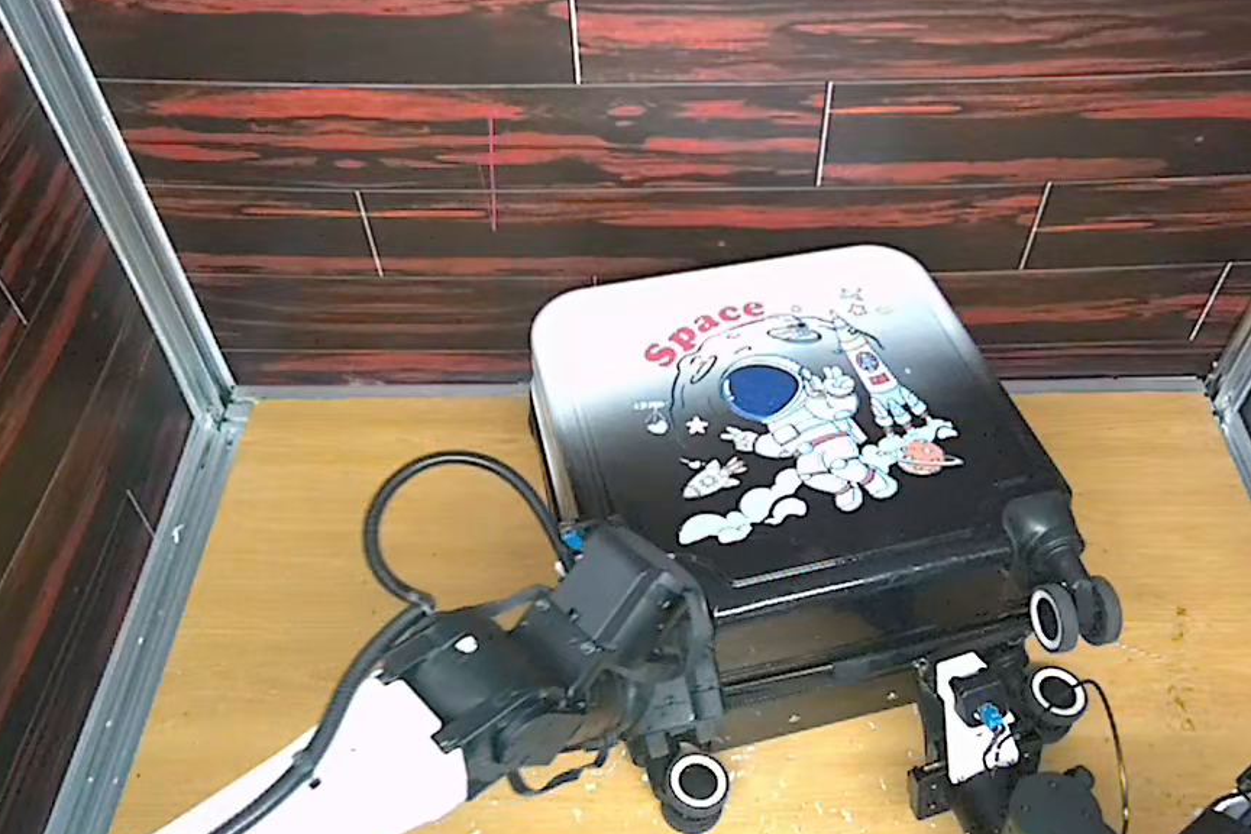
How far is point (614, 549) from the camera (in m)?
0.562
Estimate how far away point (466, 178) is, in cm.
102.3
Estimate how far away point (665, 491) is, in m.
0.836
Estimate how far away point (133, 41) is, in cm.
92.3
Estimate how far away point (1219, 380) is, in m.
1.239
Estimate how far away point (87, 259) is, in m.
1.022
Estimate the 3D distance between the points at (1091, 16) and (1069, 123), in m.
0.096
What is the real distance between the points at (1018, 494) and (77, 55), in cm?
89.5
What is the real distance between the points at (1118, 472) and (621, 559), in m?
0.793
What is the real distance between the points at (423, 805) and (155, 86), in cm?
78.6
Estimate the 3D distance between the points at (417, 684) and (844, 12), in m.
0.686
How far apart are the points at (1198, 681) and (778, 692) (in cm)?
43.1
